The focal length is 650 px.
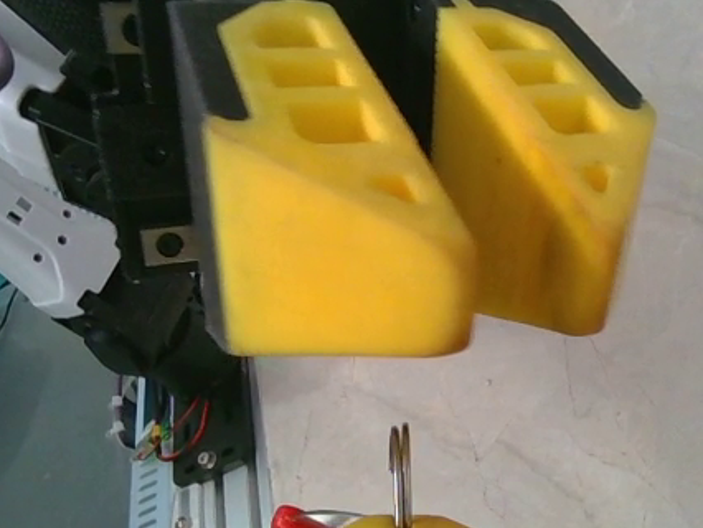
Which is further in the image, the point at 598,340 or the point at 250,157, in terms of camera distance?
the point at 598,340

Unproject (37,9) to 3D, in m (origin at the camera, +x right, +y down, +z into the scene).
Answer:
(-0.089, -0.072, 0.194)

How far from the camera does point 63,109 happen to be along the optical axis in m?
0.256

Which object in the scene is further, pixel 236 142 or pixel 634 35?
pixel 634 35

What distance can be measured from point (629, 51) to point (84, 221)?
452 mm

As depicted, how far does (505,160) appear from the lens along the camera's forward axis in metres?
0.102

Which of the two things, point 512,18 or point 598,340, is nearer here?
point 512,18

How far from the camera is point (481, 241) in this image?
11.3 cm

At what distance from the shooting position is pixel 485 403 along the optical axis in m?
0.417

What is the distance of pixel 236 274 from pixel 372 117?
0.028m

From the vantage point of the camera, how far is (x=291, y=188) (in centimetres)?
7.7

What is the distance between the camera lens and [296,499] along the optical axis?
44.3cm

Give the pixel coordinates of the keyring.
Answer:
[400, 484]

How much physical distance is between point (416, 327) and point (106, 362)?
1.411 ft

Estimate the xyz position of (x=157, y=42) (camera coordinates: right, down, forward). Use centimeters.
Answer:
(-3.6, -4.2, 12.8)

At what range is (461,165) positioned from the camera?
0.387 feet

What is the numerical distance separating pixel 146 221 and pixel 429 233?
8.7cm

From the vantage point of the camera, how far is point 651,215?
44.2cm
